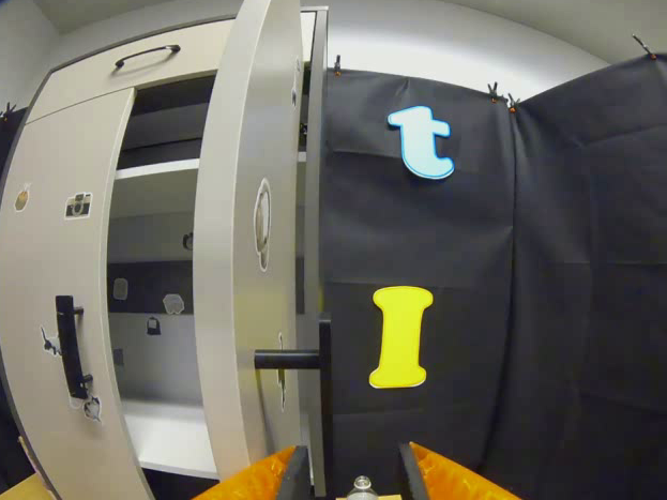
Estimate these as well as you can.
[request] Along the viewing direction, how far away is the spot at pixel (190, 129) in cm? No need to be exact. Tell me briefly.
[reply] The spot at pixel (190, 129) sits 60 cm from the camera.
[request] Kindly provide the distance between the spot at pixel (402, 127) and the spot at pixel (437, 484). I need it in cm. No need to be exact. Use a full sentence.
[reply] The distance from the spot at pixel (402, 127) to the spot at pixel (437, 484) is 102 cm.
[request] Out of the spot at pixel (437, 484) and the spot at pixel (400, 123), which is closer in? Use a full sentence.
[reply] Looking at the spot at pixel (437, 484) and the spot at pixel (400, 123), the camera sits closer to the spot at pixel (437, 484).
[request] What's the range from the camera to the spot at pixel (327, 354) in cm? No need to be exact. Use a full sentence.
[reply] The camera sees the spot at pixel (327, 354) at a depth of 14 cm.
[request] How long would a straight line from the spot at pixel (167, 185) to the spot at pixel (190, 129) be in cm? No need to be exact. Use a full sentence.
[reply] The distance from the spot at pixel (167, 185) to the spot at pixel (190, 129) is 23 cm.
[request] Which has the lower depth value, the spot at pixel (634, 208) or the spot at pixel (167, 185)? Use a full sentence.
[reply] In the depth comparison of the spot at pixel (634, 208) and the spot at pixel (167, 185), the closer one is the spot at pixel (167, 185).
